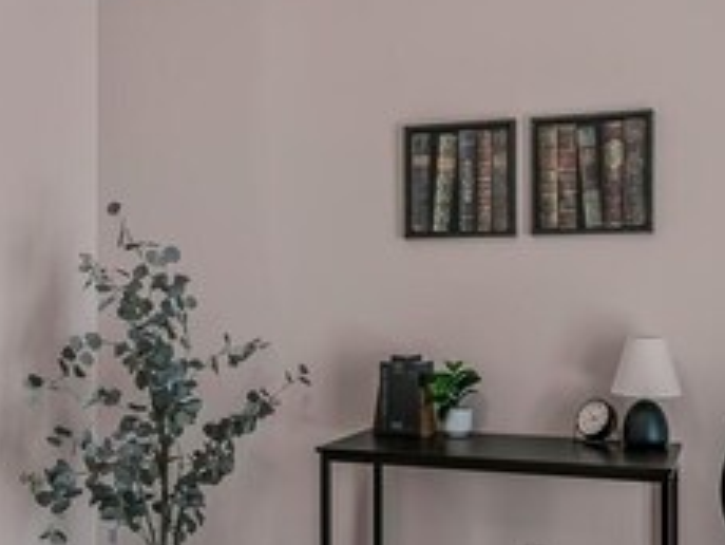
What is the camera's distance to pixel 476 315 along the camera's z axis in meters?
3.25

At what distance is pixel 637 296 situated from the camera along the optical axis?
9.97 ft

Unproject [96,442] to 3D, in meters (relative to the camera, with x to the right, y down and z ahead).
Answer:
(-0.99, 0.64, 3.52)

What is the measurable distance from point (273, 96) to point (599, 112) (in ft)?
3.96

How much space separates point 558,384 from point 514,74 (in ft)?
3.49

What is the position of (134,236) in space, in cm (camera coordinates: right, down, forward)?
(-90, -14, 377)

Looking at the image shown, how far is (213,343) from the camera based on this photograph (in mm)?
3614

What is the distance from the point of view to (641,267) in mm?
3042

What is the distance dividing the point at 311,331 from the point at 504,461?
40.9 inches

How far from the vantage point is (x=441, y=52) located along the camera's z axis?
10.9 ft

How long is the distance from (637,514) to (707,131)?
125 cm

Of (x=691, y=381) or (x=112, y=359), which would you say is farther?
(x=112, y=359)

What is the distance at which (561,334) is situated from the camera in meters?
3.13

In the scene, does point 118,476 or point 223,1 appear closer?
point 118,476

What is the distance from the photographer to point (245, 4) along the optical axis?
3.62m

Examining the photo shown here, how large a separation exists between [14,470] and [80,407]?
0.37 metres

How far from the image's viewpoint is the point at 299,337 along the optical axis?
11.5 ft

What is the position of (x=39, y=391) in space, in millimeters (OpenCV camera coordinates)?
(-1193, 445, 3504)

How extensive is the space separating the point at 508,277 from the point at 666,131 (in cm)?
70

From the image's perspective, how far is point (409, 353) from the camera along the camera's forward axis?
3337 mm
